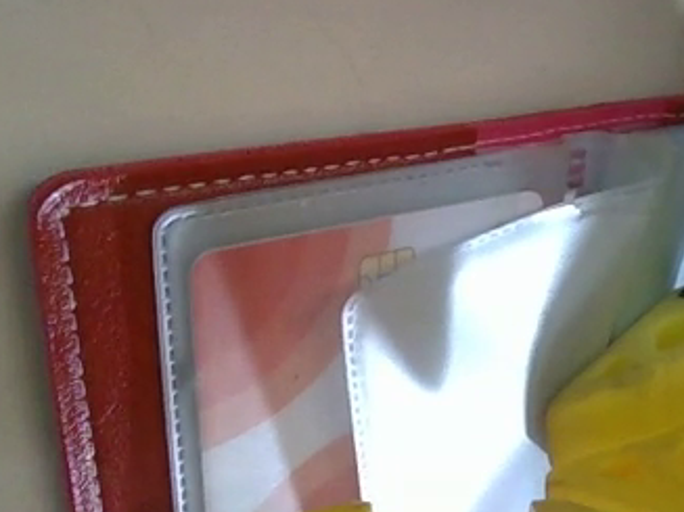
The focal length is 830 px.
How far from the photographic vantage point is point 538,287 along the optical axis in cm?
13.0

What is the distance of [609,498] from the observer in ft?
0.361

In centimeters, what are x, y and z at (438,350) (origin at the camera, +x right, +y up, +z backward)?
(1.5, -1.4, -12.4)

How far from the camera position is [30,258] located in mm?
96

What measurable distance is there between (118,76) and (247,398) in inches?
1.75

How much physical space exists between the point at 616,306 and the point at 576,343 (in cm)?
1.0

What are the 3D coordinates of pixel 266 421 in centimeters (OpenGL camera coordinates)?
(-1.0, -2.2, -11.5)

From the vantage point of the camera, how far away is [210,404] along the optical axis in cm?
10.9

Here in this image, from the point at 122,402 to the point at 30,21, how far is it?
4.5 centimetres

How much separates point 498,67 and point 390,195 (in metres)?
0.026

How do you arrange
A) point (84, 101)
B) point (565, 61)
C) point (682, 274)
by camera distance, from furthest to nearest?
point (682, 274), point (565, 61), point (84, 101)

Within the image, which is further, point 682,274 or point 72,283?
point 682,274

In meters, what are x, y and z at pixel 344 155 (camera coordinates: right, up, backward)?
(0.000, 0.013, -0.107)

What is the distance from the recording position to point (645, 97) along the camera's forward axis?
133 millimetres

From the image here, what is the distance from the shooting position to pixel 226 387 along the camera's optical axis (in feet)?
0.359

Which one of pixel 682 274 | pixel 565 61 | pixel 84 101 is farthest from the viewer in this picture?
pixel 682 274

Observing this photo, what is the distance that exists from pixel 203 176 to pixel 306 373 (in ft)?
0.104

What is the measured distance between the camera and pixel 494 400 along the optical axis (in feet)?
0.440

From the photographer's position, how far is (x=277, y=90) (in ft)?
0.337

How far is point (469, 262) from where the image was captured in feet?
0.397

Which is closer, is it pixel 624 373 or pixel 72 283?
pixel 72 283

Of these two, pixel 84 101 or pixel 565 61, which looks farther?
pixel 565 61
